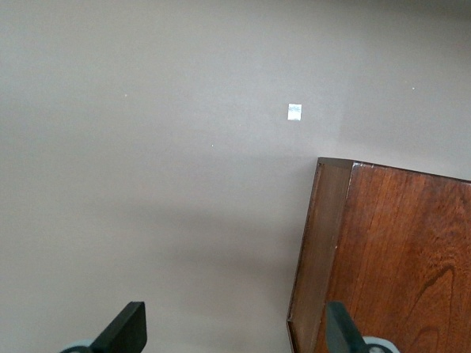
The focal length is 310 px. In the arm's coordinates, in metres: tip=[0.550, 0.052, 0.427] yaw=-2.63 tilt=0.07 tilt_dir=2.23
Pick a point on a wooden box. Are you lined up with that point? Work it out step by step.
Wooden box: pixel (405, 245)
Going straight down, the gripper lands at: (248, 191)
Offset right in the image ≈ 0.206 m
Offset up in the image ≈ -0.046 m
Image right, in the arm's axes = (cos(yaw), sin(yaw)) = (cos(-2.63), sin(-2.63)) = (-0.872, -0.490)
Image up, in the arm's axes = (-sin(yaw), cos(yaw)) = (0.490, -0.872)
Move = offset right × image right + offset up × image up = 0.206 × (-0.872, -0.490) + (-0.046) × (0.490, -0.872) = (-0.202, -0.061) m
Goal = tip + move = (0.550, 0.052) + (-0.202, -0.061) = (0.348, -0.009) m
Distance to move = √((-0.202)² + (-0.061)²) = 0.211 m
Lined up (within 0.02 m)? 0.211 ≥ 0.02, so no
